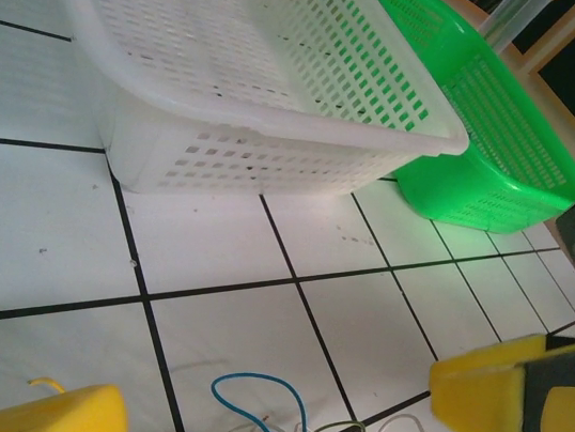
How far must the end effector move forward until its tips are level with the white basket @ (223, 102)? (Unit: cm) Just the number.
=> 10.9
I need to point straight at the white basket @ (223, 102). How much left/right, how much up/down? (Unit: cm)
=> 4.3 left, then 5.2 up
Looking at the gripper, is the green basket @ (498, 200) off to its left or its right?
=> right
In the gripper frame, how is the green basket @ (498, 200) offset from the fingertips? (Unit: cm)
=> 15.5 right, then 5.6 down, then 30.2 forward
